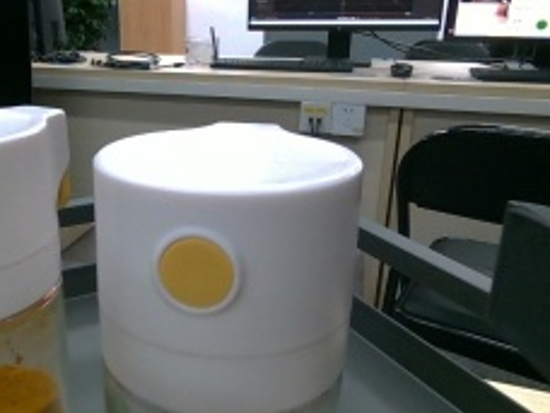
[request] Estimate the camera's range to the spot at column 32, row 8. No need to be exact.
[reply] 2.0 m
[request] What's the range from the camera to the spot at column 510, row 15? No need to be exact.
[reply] 1.6 m
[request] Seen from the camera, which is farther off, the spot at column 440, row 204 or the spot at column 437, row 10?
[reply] the spot at column 437, row 10
